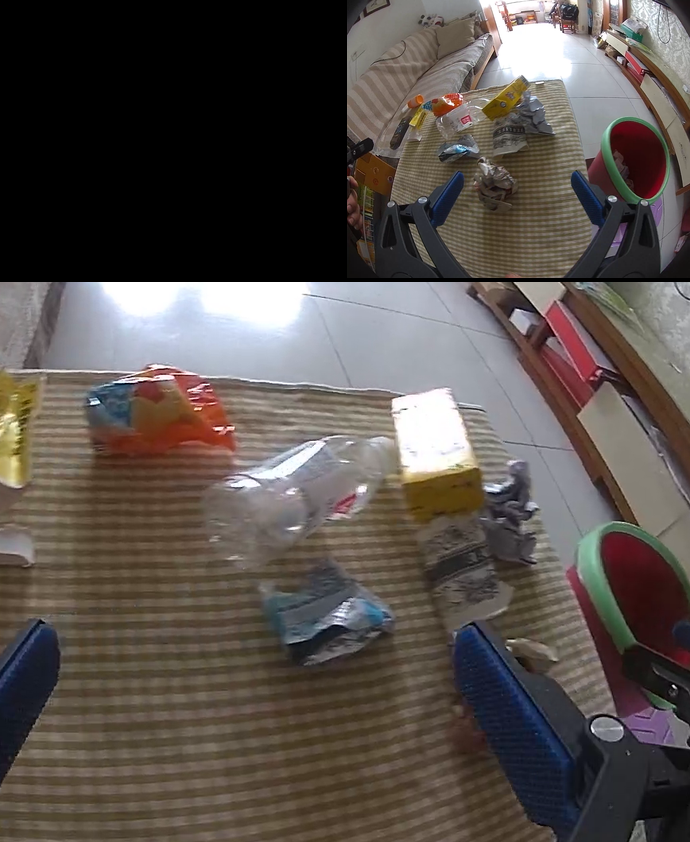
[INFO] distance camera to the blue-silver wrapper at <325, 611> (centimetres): 28.4
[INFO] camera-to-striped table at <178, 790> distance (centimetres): 23.4
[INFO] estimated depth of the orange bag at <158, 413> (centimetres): 28.9
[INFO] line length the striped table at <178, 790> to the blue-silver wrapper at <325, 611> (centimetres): 13.2
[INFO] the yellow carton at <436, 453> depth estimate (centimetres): 35.1
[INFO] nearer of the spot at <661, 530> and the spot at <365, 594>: spot at <365, 594>
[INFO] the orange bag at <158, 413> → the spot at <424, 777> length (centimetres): 29.3
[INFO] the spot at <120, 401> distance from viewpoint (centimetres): 26.6
